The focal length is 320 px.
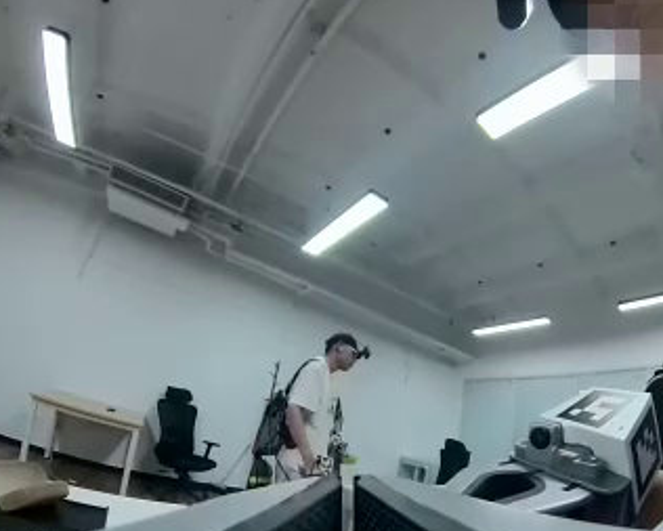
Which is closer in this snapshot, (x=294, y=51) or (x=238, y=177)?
(x=294, y=51)

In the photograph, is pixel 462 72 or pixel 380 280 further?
pixel 380 280

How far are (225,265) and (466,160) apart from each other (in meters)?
3.283

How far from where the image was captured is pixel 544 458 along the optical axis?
0.179m

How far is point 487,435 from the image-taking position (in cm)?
482.8

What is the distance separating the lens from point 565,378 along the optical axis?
14.048ft

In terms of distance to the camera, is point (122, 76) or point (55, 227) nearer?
point (122, 76)

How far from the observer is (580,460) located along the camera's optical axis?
15.3 cm

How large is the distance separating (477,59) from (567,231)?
8.560 ft

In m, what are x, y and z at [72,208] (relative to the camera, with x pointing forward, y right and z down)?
(3.458, -3.254, -0.827)

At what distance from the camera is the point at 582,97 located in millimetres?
2153

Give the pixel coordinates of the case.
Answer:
(24,496)

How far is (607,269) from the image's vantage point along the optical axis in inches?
152.43

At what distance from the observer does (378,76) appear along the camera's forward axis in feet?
8.278

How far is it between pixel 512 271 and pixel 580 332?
1731 millimetres

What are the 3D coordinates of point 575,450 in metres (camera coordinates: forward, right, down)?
(0.164, 0.174, 0.125)

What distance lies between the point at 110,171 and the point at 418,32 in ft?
10.280

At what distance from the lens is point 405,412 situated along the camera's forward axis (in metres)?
5.149
